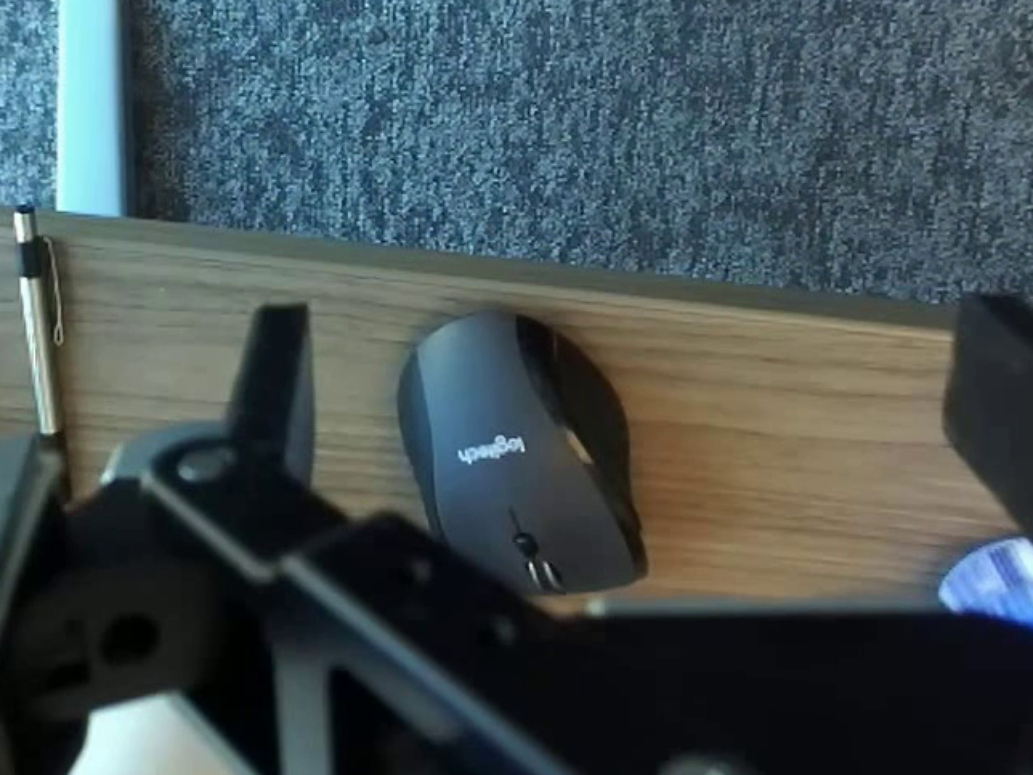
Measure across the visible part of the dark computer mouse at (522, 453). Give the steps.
True span ≈ 6.6 cm
Edge pixels: (412, 469), (628, 438)
Apparent span = √((628 - 412)² + (469 - 438)²) = 218 px
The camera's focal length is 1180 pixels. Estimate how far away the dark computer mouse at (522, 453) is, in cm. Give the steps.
Distance from the camera = focal length × true span / apparent span = 1180 × 6.6 / 218 = 35.7 cm
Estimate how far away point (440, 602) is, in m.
0.088
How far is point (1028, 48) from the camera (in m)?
1.014
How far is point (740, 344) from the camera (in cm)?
35.8
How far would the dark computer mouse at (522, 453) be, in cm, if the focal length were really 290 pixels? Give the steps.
Distance from the camera = focal length × true span / apparent span = 290 × 6.6 / 218 = 8.8 cm
